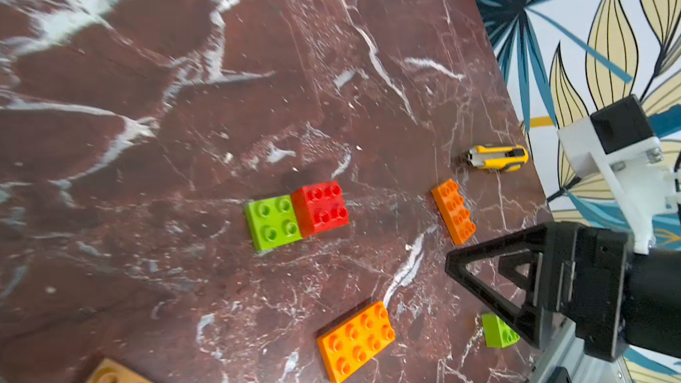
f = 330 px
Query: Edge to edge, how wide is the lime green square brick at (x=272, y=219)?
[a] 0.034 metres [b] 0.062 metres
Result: [a] 0.034 metres
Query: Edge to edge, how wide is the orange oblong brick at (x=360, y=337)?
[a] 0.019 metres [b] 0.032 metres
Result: [b] 0.032 metres
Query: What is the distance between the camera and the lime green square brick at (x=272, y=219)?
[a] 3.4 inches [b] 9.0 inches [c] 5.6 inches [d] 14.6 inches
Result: [b] 9.0 inches
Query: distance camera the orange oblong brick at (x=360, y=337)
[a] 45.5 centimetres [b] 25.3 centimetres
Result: [b] 25.3 centimetres
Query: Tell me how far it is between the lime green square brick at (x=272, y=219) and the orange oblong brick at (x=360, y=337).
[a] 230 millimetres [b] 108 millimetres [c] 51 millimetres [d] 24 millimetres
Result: [b] 108 millimetres
